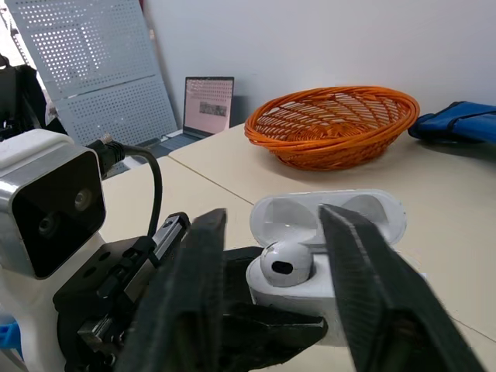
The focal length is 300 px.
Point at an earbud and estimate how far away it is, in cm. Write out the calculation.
Pixel: (287, 261)
Edge pixels: (260, 263), (312, 263)
Size in pixels = 312 - 260 = 52 px
Physical size: about 1.9 cm
Distance from the camera = focal length * physical size / size in pixels = 300 * 1.9 / 52 = 11.0 cm
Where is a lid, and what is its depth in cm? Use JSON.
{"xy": [287, 216], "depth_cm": 12.5}
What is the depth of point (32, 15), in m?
1.108
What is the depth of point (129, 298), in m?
0.124
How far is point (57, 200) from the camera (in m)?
0.111
